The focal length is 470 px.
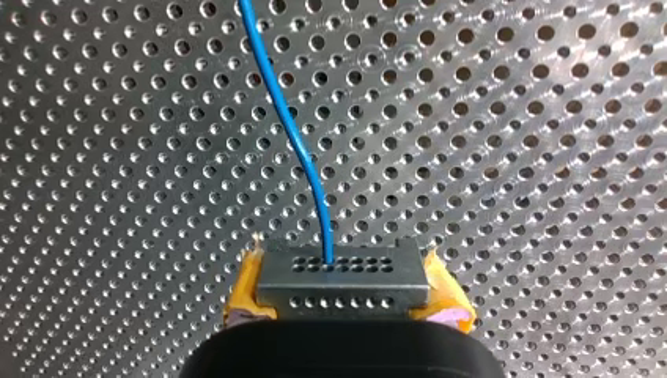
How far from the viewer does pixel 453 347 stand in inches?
3.14

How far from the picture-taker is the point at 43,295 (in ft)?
1.307

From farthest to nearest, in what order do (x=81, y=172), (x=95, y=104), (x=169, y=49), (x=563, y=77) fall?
(x=81, y=172), (x=95, y=104), (x=169, y=49), (x=563, y=77)

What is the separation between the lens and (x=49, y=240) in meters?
0.370

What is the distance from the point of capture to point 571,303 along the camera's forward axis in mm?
330

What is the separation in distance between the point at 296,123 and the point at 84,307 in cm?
25.5

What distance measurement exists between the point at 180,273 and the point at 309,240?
0.109 m

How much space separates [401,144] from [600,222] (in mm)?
132

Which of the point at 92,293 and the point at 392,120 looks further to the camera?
the point at 92,293

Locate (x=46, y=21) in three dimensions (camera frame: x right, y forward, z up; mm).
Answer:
(-172, 282, 108)

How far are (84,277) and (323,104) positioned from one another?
24.8 centimetres

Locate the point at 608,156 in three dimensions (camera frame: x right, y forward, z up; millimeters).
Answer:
(156, 272, 26)

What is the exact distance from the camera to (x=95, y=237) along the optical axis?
35.8cm

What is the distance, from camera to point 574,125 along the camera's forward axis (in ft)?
0.874

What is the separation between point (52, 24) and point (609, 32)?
0.311 metres

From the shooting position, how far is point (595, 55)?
0.248 meters

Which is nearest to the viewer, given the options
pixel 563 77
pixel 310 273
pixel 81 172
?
pixel 310 273

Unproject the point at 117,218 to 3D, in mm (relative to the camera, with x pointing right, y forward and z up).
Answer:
(-161, 352, -12)

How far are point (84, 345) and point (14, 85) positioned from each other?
23.3 cm

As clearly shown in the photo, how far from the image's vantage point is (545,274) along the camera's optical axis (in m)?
0.317

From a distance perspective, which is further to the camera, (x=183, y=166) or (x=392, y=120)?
(x=183, y=166)

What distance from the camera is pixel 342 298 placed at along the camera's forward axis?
114 millimetres

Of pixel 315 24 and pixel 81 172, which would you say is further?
pixel 81 172
